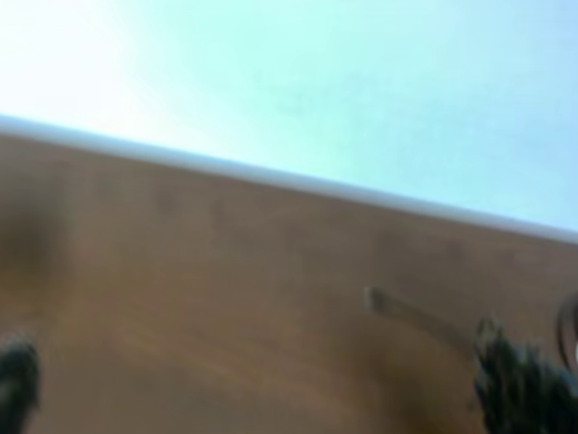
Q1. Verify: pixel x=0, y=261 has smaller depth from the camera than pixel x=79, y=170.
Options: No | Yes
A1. Yes

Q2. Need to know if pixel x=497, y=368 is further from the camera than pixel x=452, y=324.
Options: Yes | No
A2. No

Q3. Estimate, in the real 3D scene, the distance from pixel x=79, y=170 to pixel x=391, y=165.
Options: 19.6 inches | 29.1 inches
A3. 19.6 inches

